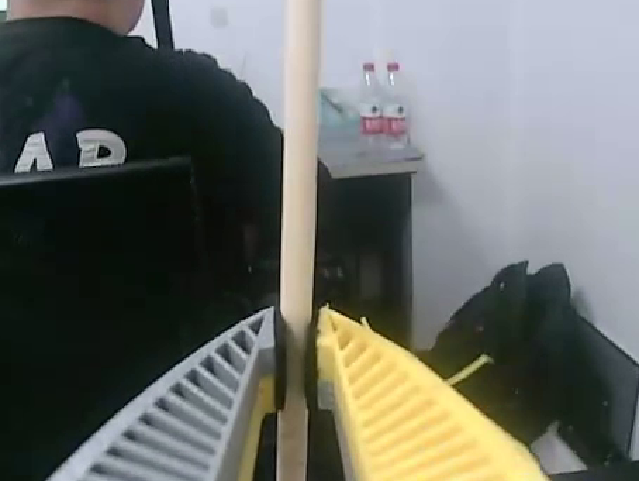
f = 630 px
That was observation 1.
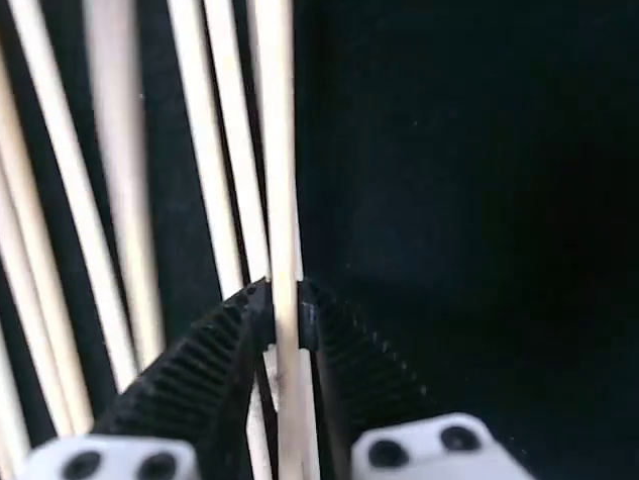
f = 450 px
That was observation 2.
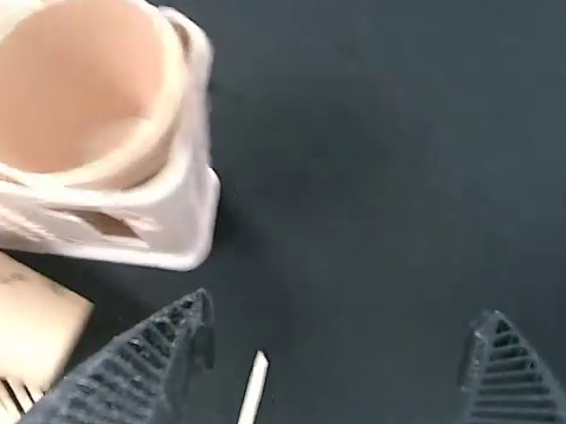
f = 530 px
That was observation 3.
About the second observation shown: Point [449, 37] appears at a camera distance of 0.4 feet.
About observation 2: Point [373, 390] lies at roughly 0.3 feet from the camera.
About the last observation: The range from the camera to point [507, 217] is 1.2 feet.
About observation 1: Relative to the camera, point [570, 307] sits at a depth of 3.9 feet.
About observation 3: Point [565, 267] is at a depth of 1.1 feet.
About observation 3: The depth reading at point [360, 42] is 1.2 feet.
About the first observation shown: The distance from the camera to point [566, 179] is 3.8 feet.
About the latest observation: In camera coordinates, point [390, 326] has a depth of 1.1 feet.
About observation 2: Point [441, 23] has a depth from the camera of 0.4 feet.
